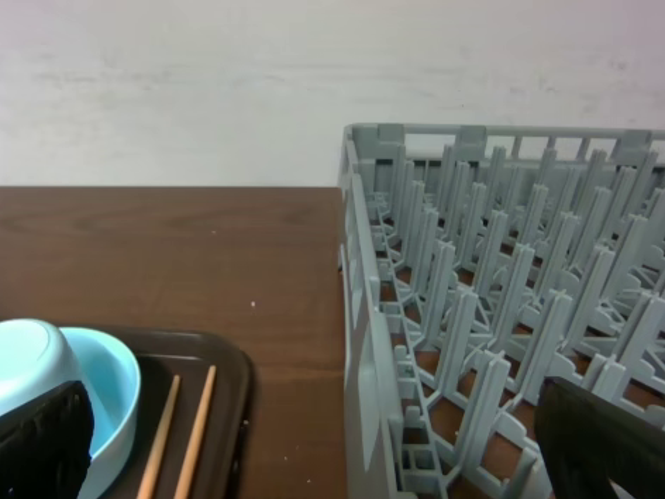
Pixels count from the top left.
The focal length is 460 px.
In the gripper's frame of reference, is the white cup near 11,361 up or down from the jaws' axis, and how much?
The up/down move of the end effector in its own frame that lines it up with the white cup near 11,361 is 6.4 centimetres down.
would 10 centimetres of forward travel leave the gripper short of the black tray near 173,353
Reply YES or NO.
YES
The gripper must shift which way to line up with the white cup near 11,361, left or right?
I'm going with left.
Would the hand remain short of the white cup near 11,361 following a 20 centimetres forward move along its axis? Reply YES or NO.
NO
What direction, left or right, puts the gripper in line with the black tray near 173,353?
Looks like left.
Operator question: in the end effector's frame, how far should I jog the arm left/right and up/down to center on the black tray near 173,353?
Shift 9.7 centimetres to the left and 13.8 centimetres down.
